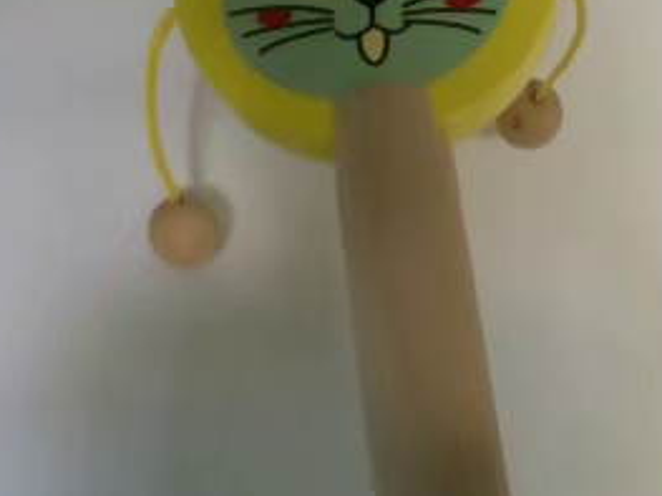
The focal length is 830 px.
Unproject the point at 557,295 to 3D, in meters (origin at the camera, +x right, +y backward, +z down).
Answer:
(0.047, -0.166, 0.010)

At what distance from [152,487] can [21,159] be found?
6.3cm

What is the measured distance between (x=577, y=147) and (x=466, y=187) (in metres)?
0.028

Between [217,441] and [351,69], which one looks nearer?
[351,69]

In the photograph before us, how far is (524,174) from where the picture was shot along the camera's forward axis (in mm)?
172

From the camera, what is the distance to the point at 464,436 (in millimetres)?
93

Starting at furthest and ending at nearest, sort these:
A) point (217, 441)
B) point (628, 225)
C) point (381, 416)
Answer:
point (628, 225) → point (217, 441) → point (381, 416)

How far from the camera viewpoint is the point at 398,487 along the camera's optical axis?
3.64 inches

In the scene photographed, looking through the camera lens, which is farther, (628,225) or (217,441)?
(628,225)

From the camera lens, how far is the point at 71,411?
14.6cm

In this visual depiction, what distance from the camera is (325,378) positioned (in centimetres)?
15.4

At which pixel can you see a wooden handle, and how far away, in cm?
[424,326], 9.8 cm

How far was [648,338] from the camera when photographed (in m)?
0.166

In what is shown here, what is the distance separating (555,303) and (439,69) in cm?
7.2

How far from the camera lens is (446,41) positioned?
0.112 metres

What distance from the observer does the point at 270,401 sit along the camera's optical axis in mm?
151

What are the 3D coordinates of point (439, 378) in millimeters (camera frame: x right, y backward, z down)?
(13, -96, 15)

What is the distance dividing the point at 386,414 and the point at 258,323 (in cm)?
6.2
